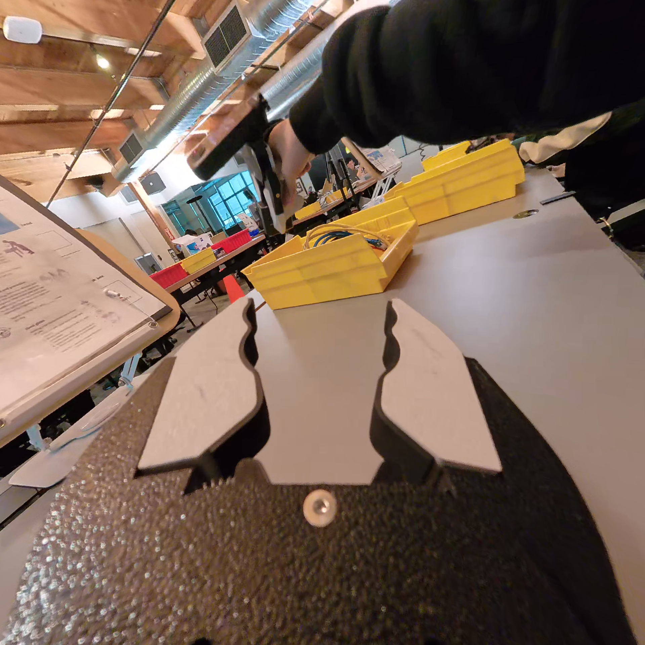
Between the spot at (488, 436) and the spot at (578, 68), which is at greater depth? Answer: the spot at (578, 68)
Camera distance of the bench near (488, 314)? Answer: about 27.9 centimeters
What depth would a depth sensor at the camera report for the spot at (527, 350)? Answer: about 22.0 centimeters
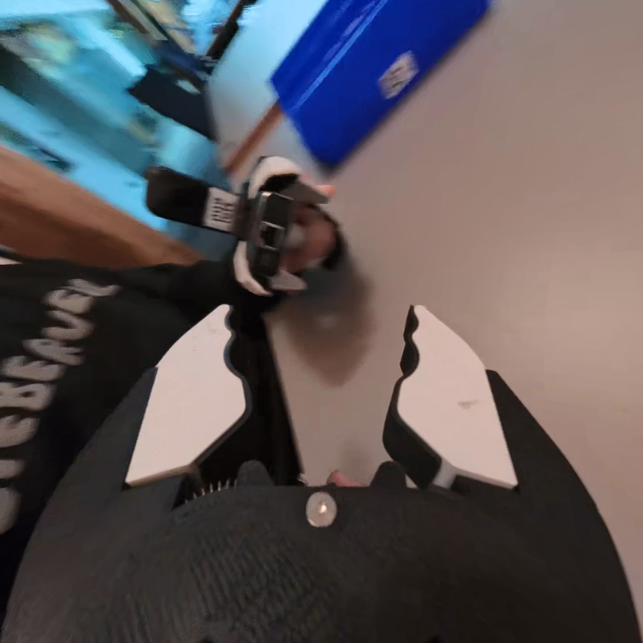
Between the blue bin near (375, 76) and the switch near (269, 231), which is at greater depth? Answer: the blue bin
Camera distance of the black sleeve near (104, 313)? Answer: about 30.8 centimeters
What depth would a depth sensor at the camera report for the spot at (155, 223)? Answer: about 397.6 centimeters
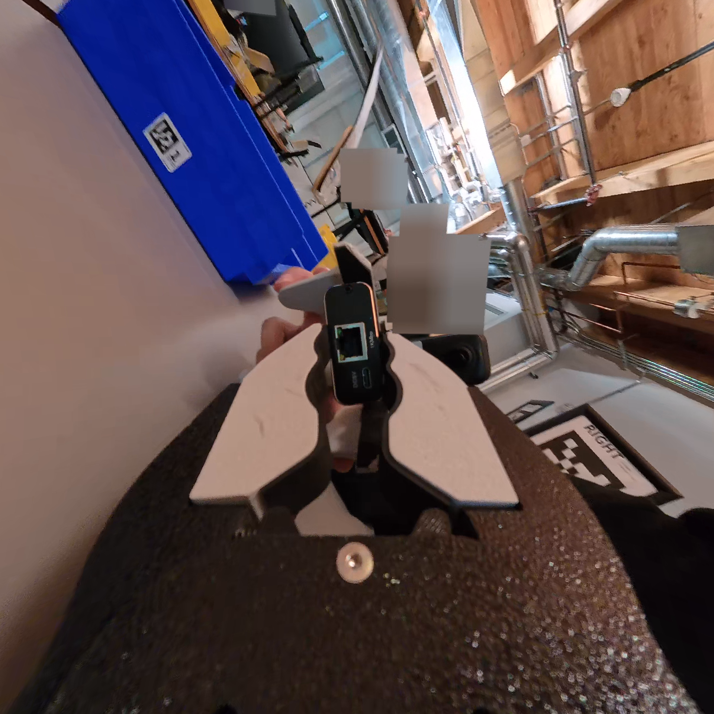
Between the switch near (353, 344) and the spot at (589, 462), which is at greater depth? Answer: the spot at (589, 462)
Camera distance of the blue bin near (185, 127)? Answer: about 27.8 centimeters
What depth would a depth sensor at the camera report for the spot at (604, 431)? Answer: about 70.8 centimeters
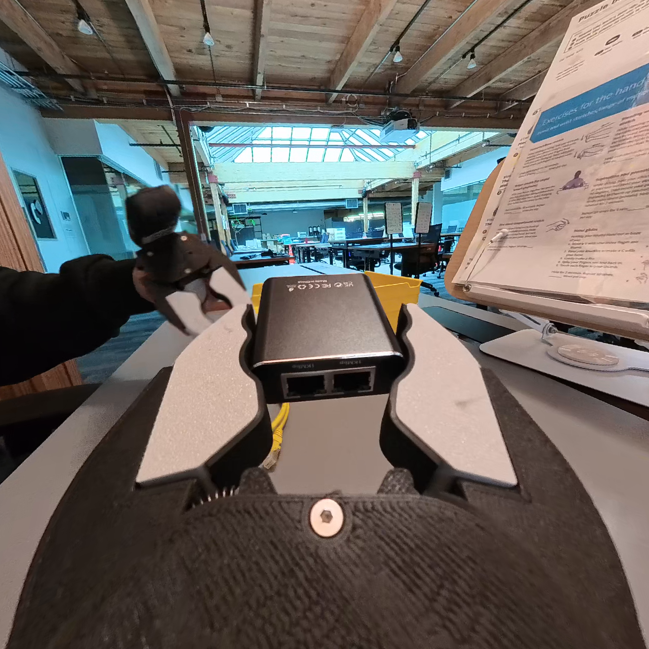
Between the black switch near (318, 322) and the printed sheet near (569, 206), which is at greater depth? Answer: the printed sheet
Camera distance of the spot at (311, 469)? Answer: about 23.7 centimeters
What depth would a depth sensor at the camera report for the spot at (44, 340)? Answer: about 35.7 centimeters
